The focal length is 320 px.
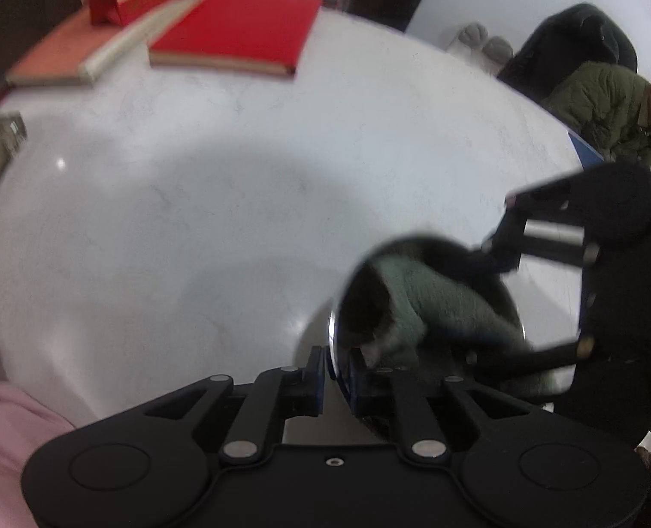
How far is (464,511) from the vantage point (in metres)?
0.038

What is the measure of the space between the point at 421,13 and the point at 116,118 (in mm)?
1792

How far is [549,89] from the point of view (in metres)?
0.849

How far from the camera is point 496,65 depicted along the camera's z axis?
4.908 feet

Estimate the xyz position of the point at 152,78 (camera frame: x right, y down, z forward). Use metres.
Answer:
(-0.186, -0.201, 0.264)

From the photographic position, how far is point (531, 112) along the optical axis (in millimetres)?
433

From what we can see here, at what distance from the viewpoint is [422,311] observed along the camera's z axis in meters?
0.160

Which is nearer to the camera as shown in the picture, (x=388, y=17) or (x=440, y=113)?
(x=440, y=113)

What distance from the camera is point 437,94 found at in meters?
0.359

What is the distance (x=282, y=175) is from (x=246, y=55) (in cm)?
15.7

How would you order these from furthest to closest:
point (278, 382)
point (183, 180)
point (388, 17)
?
point (388, 17)
point (183, 180)
point (278, 382)

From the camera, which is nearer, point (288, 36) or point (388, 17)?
point (288, 36)

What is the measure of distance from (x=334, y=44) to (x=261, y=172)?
0.251m

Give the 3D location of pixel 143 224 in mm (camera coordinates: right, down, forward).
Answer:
(-133, -30, 206)

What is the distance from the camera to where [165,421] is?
0.064 m

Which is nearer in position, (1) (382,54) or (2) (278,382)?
(2) (278,382)

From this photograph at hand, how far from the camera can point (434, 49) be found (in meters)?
0.424

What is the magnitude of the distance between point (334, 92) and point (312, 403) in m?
0.310

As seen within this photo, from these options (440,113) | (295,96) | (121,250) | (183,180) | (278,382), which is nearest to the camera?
(278,382)

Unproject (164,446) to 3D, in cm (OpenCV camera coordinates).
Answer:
(-3.5, 3.9, 5.5)

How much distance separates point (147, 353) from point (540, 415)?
20.3 centimetres

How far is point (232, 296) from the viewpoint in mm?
202

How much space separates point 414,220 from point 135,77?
329mm
